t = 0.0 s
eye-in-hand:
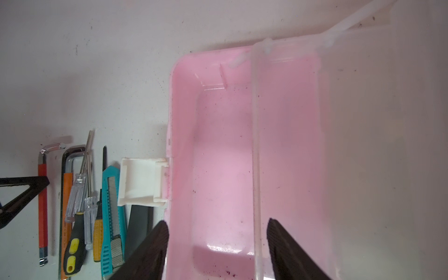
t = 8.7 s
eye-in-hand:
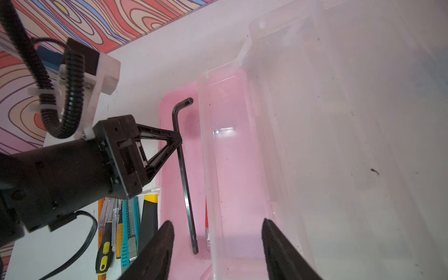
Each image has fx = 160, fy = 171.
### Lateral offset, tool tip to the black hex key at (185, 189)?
left: 4.3 cm

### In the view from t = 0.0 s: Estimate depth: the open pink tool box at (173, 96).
17.8 cm

